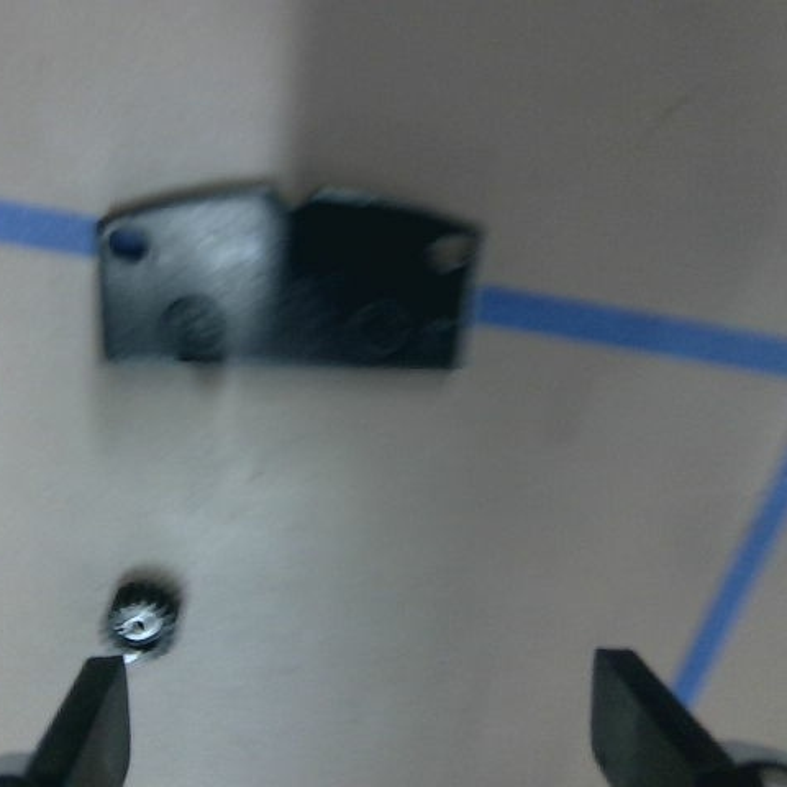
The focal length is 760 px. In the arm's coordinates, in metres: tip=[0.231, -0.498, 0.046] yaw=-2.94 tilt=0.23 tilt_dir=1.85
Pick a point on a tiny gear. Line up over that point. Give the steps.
Tiny gear: pixel (145, 614)
Going straight down, the gripper lands at: (336, 529)
Offset right in the image ≈ -0.054 m
Offset up in the image ≈ -0.022 m
Image right, in the arm's axes = (cos(yaw), sin(yaw)) = (cos(-2.94), sin(-2.94)) = (-0.980, -0.200)
Image up, in the arm's axes = (-sin(yaw), cos(yaw)) = (0.200, -0.980)
Move = offset right × image right + offset up × image up = -0.054 × (-0.980, -0.200) + (-0.022) × (0.200, -0.980) = (0.049, 0.032) m
New position = tip + move = (0.231, -0.498) + (0.049, 0.032) = (0.280, -0.466) m
Distance to move = √(0.049² + 0.032²) = 0.059 m
Lined up before the move (within 0.02 m)? 0.059 ≥ 0.02, so no
